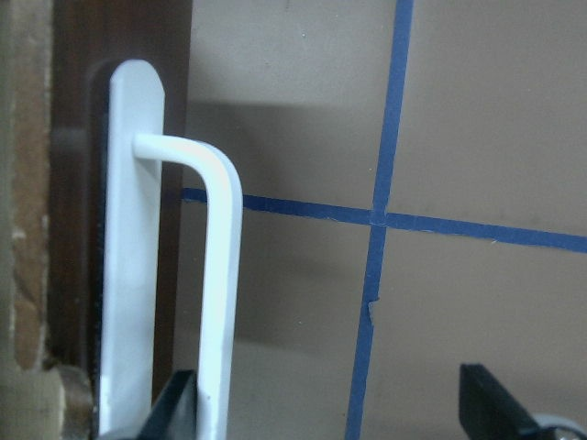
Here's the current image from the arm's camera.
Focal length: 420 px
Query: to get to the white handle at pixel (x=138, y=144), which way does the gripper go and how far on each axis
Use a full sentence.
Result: To bring the fingertips to the white handle at pixel (x=138, y=144), the gripper must move 61 mm to the left, 85 mm up and 18 mm back.
